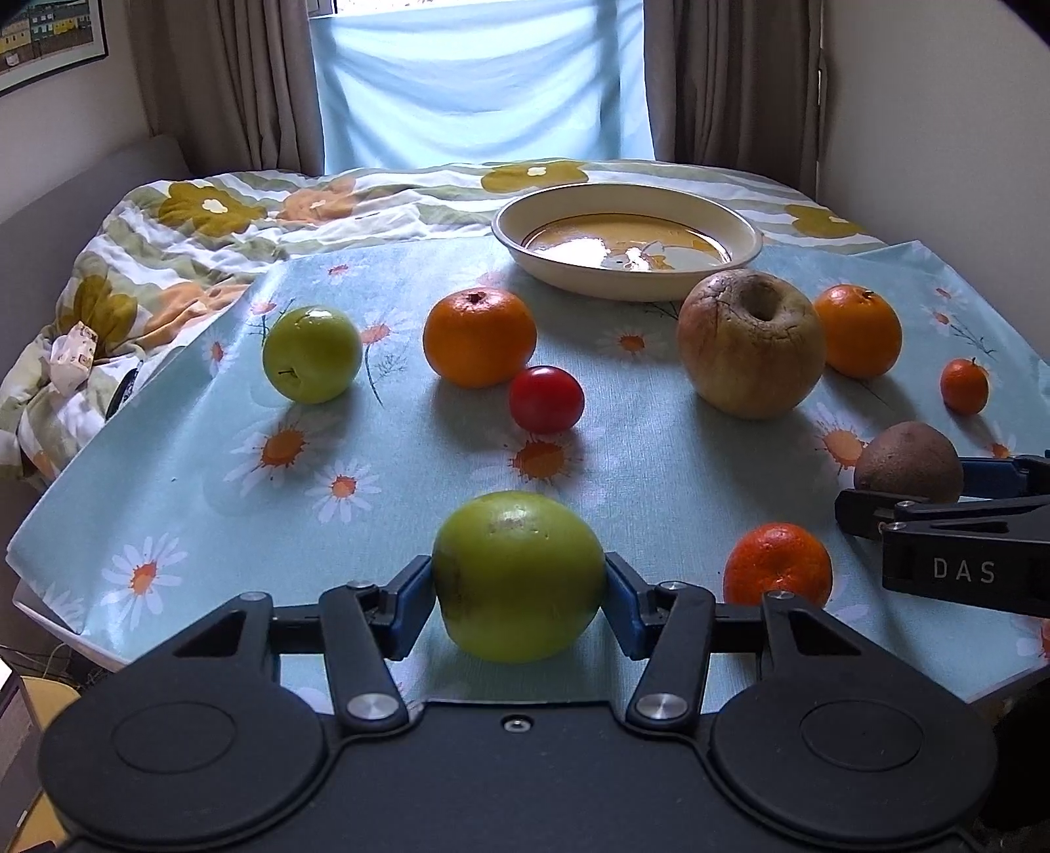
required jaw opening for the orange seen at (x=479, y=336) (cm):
5.6
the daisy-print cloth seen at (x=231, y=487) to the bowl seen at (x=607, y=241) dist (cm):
31.7
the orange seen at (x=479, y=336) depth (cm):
22.5
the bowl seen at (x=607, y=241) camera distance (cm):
35.7
